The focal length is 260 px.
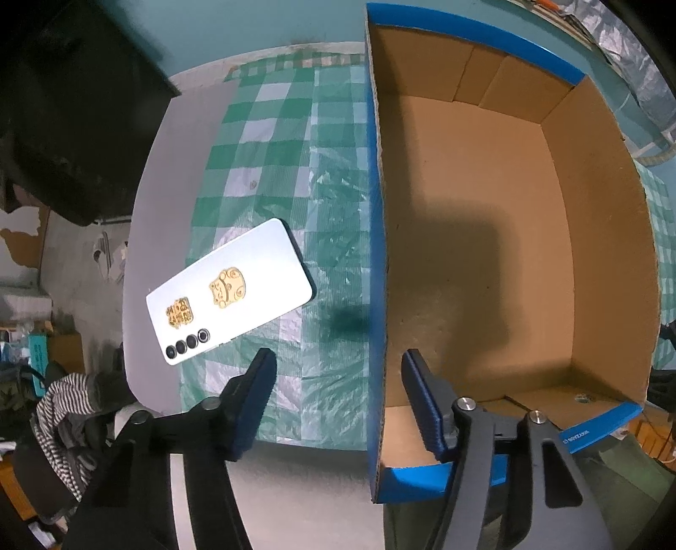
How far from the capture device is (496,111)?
0.666 feet

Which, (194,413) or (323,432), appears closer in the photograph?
(194,413)

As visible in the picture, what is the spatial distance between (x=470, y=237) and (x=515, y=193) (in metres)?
0.077

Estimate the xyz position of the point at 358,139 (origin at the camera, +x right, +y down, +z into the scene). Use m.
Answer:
(0.021, -0.132, 0.212)

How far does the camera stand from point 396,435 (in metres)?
0.140

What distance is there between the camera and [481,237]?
7.72 inches

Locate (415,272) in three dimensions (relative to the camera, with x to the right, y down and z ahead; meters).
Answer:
(0.062, -0.009, 0.198)

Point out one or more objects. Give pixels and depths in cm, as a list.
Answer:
- tabletop (169, 169): 22.5 cm
- phone (230, 292): 20.5 cm
- empty cardboard box (507, 254): 19.3 cm

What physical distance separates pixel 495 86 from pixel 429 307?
235 millimetres

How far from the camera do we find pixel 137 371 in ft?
0.688

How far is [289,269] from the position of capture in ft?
0.666

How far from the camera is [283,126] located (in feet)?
0.718

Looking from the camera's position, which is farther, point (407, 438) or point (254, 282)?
point (254, 282)

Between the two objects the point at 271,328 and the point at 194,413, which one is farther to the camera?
the point at 271,328

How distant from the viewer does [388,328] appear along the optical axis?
0.643 ft

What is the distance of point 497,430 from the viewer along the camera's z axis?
0.062 metres

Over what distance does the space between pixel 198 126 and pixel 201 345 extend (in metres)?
0.240

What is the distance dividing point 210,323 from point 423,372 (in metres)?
0.181
